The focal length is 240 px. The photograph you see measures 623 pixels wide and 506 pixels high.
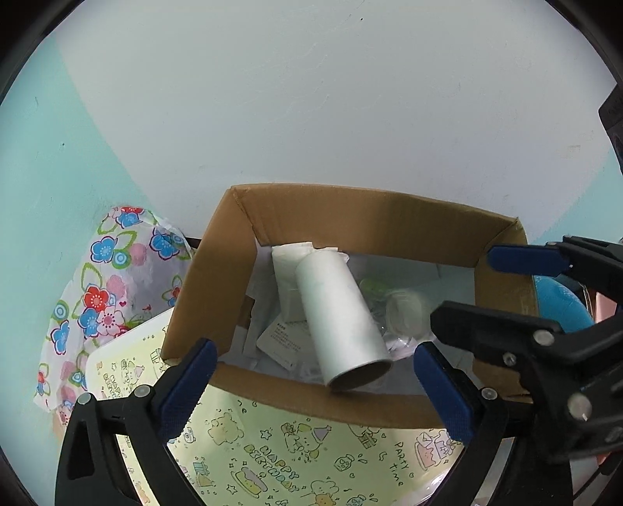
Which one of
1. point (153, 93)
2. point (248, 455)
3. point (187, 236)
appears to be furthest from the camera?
point (187, 236)

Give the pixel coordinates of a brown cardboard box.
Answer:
[351,212]

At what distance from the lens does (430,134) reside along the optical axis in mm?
204

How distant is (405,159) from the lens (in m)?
0.242

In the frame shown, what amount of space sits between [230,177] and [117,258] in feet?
1.018

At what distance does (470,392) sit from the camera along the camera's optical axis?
62 millimetres

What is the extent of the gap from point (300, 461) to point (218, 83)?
0.408 metres

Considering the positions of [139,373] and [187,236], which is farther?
[187,236]

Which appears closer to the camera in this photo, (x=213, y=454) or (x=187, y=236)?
(x=213, y=454)

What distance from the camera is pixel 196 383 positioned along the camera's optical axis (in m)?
0.083

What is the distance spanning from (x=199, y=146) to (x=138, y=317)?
36.4 cm

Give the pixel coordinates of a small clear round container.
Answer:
(405, 315)

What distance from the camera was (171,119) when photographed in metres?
0.194

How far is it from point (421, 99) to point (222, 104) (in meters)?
0.195

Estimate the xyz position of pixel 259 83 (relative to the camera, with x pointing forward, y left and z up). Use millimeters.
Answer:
(168, 46, 166)

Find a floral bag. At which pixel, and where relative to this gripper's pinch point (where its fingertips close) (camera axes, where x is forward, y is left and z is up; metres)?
(109, 288), offset (0.223, 0.403, -0.013)

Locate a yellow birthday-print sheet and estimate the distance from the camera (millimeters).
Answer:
[292, 459], 210 millimeters

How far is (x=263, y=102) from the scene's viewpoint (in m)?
0.188

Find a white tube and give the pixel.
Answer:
(339, 315)

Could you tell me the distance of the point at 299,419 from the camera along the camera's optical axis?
0.761ft

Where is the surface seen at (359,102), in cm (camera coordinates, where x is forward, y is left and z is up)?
(18.6, -4.7, 15.5)

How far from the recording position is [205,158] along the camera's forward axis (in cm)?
24.8
